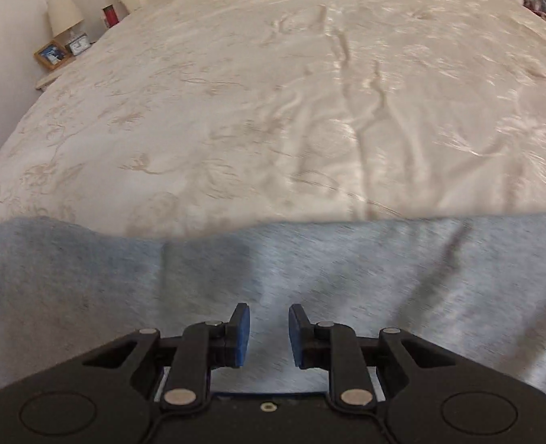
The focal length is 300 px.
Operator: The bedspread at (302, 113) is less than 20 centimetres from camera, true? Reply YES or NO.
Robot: NO
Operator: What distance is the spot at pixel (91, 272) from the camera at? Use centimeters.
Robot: About 22.5 centimetres from the camera.
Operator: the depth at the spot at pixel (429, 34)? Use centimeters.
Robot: Its depth is about 44.9 centimetres.
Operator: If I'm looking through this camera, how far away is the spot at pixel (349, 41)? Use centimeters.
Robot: 44.2 centimetres.
